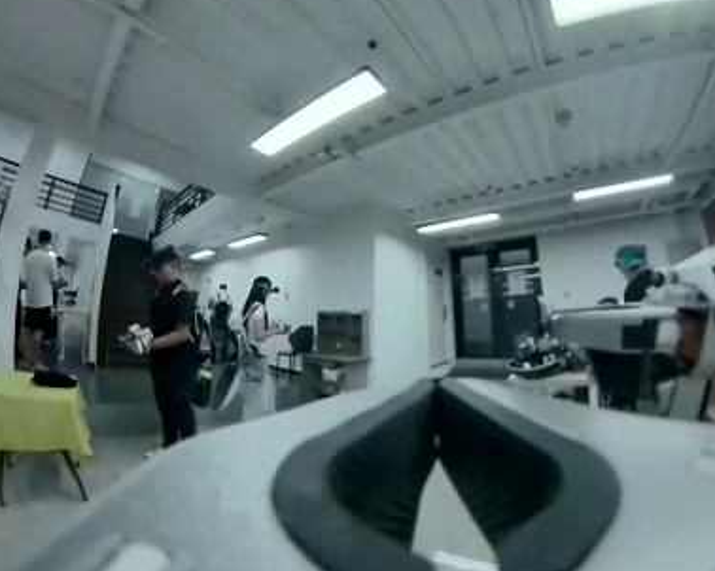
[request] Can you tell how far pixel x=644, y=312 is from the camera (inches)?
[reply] About 6.5 in.
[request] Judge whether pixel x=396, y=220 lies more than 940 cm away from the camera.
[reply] No.
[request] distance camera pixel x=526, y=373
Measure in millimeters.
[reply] About 1657 mm.
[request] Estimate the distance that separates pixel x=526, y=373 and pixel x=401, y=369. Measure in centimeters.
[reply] About 267.6 cm.
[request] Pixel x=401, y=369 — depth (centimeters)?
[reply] About 421.4 cm.
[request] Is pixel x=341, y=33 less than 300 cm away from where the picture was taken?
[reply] Yes.
